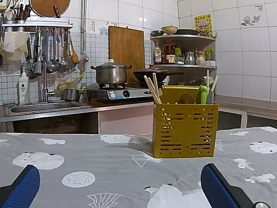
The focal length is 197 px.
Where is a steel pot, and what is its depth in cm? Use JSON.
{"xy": [111, 73], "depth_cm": 144.2}
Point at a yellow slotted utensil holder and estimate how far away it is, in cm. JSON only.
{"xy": [184, 131], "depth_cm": 43.4}
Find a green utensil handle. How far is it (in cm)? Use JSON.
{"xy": [205, 95], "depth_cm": 47.1}
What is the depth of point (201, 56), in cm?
194.0
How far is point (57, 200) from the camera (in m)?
0.273
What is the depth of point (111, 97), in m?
1.303
